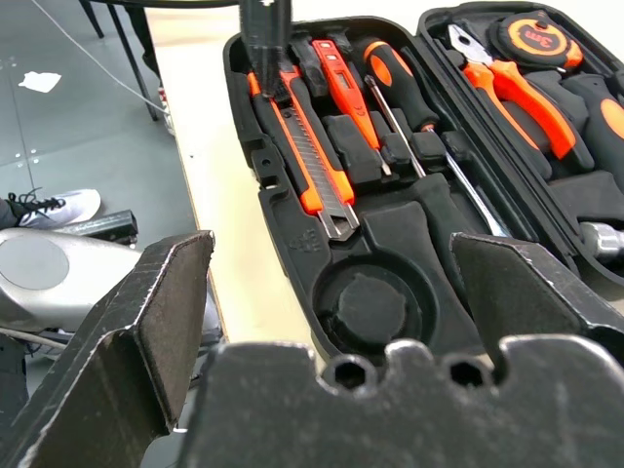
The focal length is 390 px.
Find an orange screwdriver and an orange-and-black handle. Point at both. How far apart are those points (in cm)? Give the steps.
Orange screwdriver: pixel (347, 97), depth ~ 25.0 cm
Orange-and-black handle: pixel (393, 75), depth ~ 25.9 cm
Offset in the image plane ~ 3.6 cm
Depth offset = 25.9 - 25.0 = 0.9 cm
Straight-line distance = sqrt(offset in the image plane**2 + depth offset**2) = sqrt(3.6**2 + 0.9**2) = 3.7 cm
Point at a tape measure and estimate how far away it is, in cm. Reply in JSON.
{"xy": [529, 39], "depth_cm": 29.2}
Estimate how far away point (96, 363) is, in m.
0.054
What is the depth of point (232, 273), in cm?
20.5
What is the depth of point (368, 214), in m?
0.206
